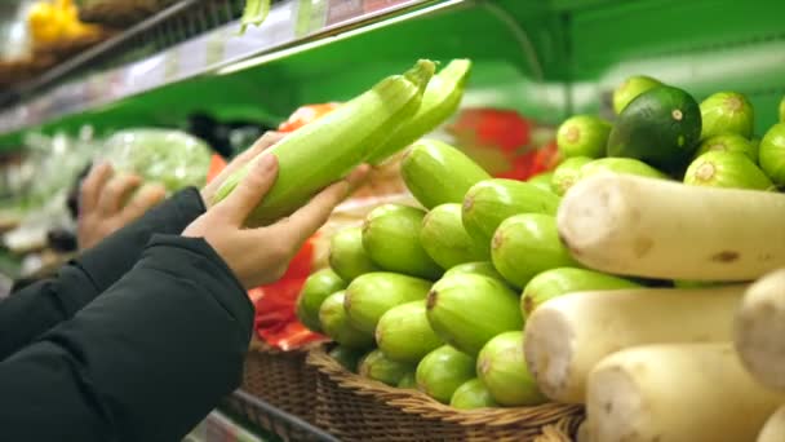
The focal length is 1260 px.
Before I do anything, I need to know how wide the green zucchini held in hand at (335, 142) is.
About 52 millimetres.

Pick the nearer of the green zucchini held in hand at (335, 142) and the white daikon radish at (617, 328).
The white daikon radish.

